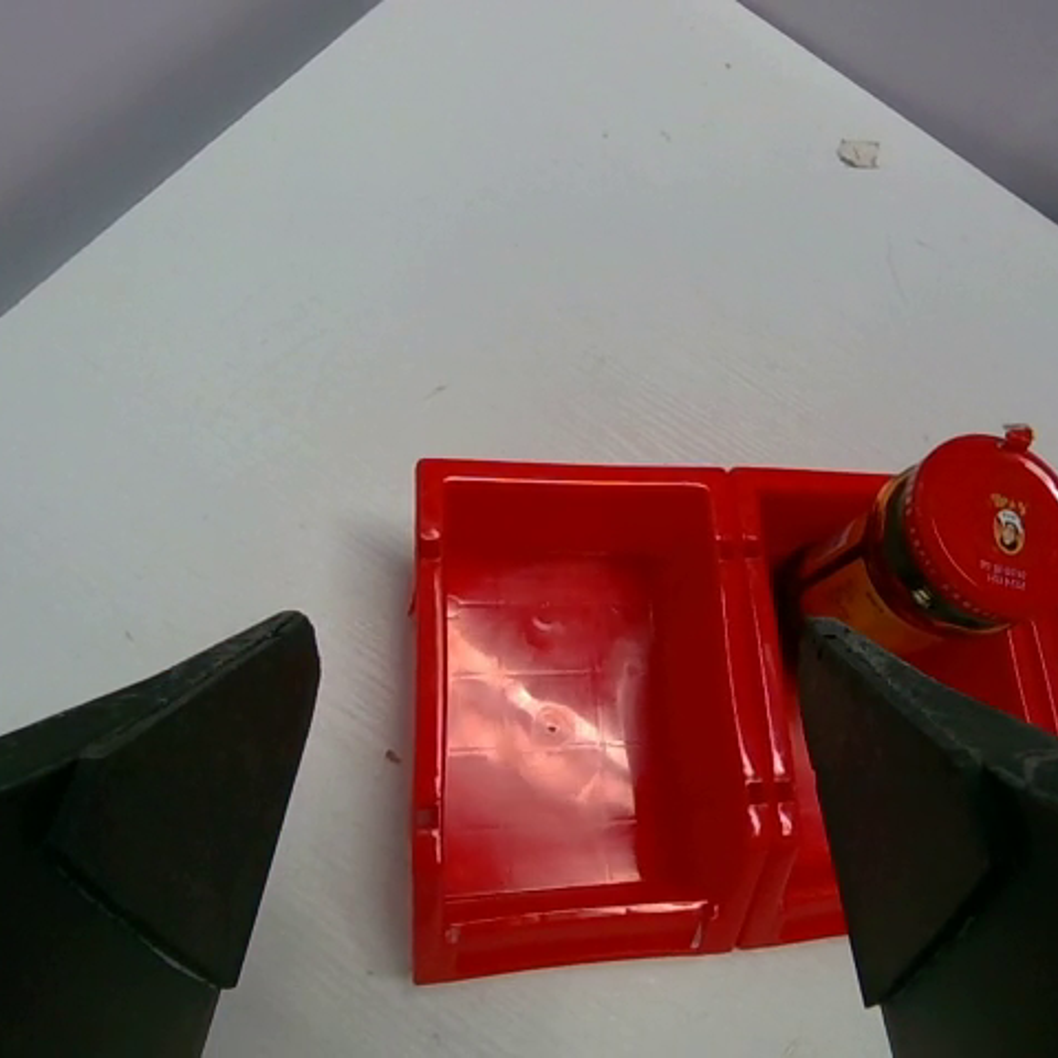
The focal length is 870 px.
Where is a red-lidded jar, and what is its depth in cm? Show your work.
Position in the image: (966, 545)
Edge pixels: (910, 471), (962, 632)
Apparent span = sqrt((962 - 910)^2 + (632 - 471)^2) = 169 px
Physical span: about 5.8 cm
Depth = focal length * physical span / apparent span = 870 * 5.8 / 169 = 29.9 cm
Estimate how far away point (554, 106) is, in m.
0.480
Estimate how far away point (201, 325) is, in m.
0.390
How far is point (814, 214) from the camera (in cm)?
49.6
